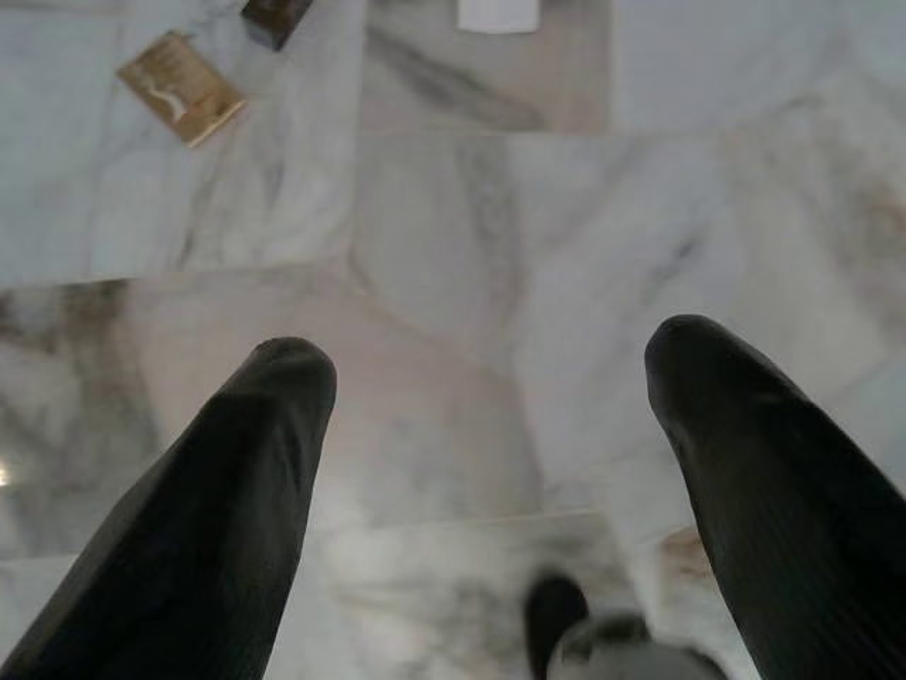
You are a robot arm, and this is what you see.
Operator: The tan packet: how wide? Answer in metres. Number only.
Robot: 0.087
